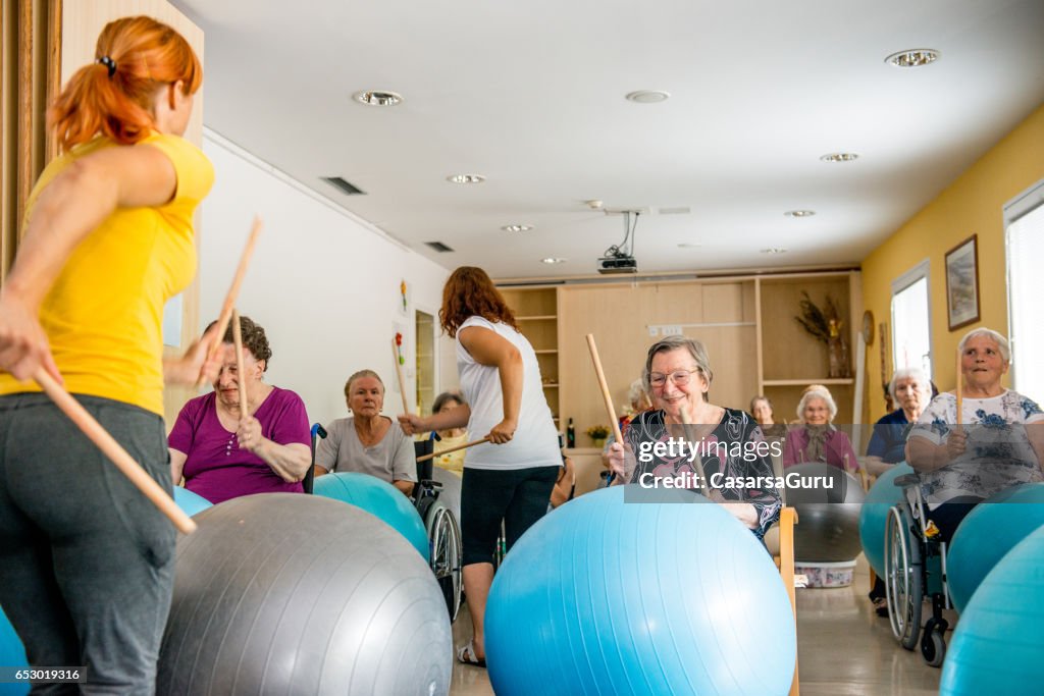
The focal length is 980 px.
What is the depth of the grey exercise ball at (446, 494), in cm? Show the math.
Endpoints: (458, 472), (458, 522)
Physical span ≈ 25.3 cm
Apparent span = 522 - 472 = 50 px
Distance from the camera = focal length × physical span / apparent span = 980 × 25.3 / 50 = 495.9 cm
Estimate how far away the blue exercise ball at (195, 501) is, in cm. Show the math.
Endpoints: (174, 487), (210, 508)
Physical span ≈ 11.0 cm
Apparent span = √((210 - 174)² + (508 - 487)²) = 42 px
Distance from the camera = focal length × physical span / apparent span = 980 × 11.0 / 42 = 256.7 cm
